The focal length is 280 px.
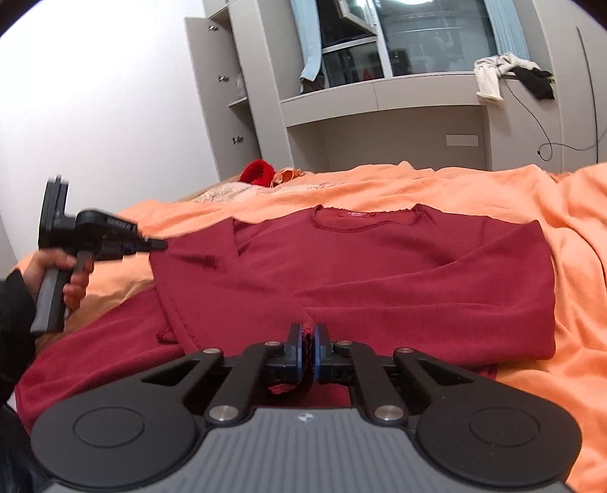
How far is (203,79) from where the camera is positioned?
5.838 feet

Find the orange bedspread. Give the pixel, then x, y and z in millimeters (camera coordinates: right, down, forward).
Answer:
(531,197), at (362, -103, 337)

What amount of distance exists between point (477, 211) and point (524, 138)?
55.50 inches

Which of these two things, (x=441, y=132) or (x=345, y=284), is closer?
(x=345, y=284)

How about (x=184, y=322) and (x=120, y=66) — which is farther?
(x=120, y=66)

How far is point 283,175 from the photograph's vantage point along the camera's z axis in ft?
4.550

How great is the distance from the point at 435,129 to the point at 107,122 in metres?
2.332

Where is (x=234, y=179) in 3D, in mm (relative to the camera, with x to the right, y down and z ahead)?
(-378, -426, 1378)

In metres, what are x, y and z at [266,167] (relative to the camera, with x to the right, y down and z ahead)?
(-0.211, -0.483, 1.377)

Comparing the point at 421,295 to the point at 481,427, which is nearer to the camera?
the point at 481,427

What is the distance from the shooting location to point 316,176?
49.12 inches

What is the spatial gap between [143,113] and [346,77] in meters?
1.759

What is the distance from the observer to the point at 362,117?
2.059 meters

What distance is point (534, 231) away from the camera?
8.55 inches

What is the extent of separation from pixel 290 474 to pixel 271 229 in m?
0.431

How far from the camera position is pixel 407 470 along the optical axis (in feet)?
0.139

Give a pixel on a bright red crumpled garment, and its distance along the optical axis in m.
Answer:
[259,173], 1.401 m

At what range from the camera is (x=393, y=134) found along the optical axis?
2.018m

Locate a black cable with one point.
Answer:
(548, 146)

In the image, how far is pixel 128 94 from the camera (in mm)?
1331
